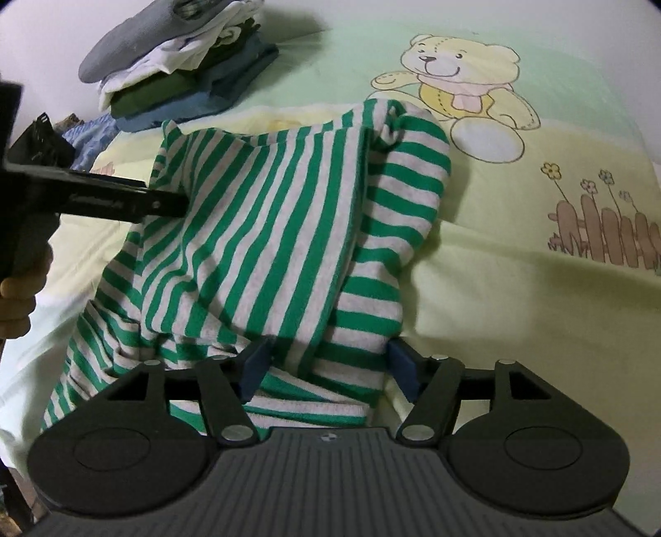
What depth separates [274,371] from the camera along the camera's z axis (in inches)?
5.61

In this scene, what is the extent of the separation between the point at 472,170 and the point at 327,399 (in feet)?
0.607

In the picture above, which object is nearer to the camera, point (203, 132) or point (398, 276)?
point (398, 276)

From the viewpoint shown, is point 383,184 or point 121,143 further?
point 121,143

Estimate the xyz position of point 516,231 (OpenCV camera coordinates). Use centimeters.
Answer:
(12.2, -2.3, 17.0)

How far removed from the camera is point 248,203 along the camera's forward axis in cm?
19.6

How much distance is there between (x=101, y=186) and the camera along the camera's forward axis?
0.439ft

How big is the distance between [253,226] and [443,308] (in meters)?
0.123

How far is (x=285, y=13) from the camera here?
367 millimetres

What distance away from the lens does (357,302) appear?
154 millimetres

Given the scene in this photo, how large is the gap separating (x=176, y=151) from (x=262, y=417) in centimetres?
22.0

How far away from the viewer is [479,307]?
0.510 feet

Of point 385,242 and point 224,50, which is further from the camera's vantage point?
point 224,50

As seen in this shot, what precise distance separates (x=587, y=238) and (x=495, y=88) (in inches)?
7.55

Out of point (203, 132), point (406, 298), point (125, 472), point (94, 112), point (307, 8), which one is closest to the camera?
point (125, 472)

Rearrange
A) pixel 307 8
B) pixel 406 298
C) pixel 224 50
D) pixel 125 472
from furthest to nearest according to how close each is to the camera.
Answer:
pixel 307 8, pixel 224 50, pixel 406 298, pixel 125 472

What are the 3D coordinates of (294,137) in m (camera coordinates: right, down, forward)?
(-0.025, -0.095, 0.209)

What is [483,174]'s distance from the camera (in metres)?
0.197

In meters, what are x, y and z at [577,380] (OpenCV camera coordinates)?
(0.139, 0.063, 0.118)

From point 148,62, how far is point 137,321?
301mm

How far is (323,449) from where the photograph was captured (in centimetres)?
5.0

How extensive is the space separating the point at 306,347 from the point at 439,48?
392mm

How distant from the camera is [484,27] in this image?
11.48 inches
